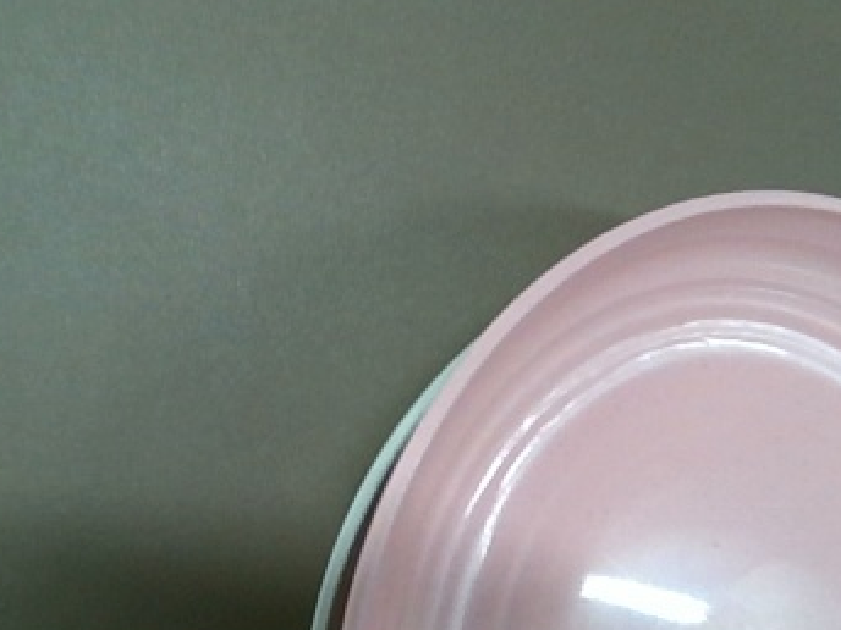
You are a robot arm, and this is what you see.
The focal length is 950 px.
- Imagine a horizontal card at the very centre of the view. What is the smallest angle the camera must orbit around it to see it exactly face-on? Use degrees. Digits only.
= 12
